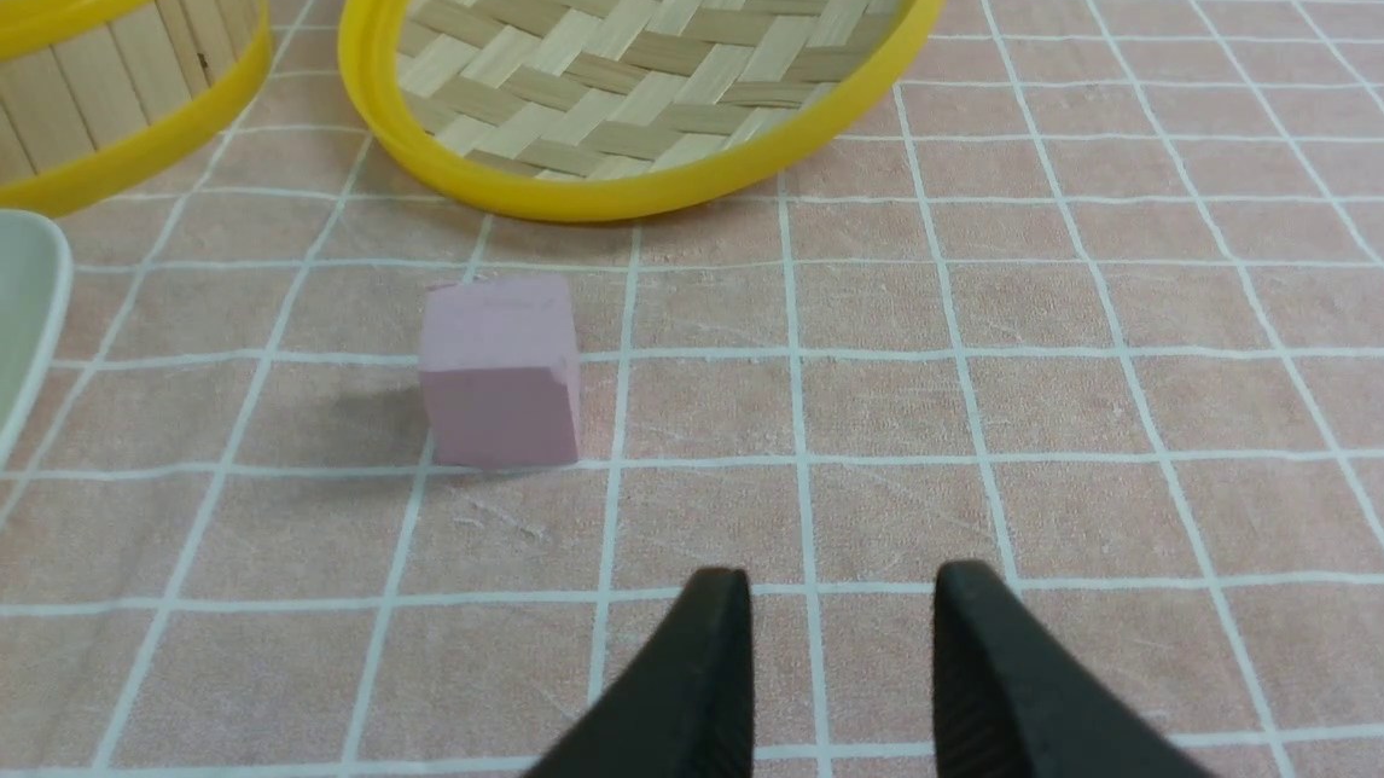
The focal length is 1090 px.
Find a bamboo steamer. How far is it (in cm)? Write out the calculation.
Position in the image: (604, 57)
Edges: (341, 64), (907, 64)
Size in the image = 907 − 341 = 566 px
Actual size ≈ 20.4 cm
Depth = focal length × actual size / size in the image = 1090 × 20.4 / 566 = 39.3 cm
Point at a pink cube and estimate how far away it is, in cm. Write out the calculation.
Position in the image: (496, 344)
Edges: (493, 279), (505, 467)
Size in the image = √((505 − 493)² + (467 − 279)²) = 188 px
Actual size ≈ 4.8 cm
Depth = focal length × actual size / size in the image = 1090 × 4.8 / 188 = 27.8 cm
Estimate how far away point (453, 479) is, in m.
0.279
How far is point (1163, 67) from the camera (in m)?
0.442
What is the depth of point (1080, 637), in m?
0.249
